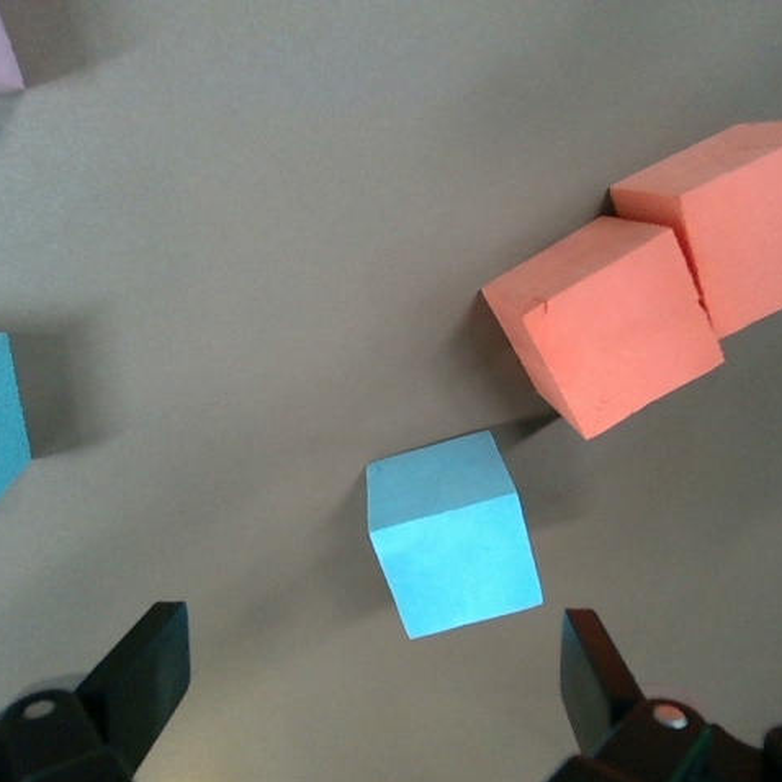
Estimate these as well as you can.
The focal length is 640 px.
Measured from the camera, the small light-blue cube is 252 millimeters away.
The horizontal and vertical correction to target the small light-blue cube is 25 millimeters right and 2 millimeters up.
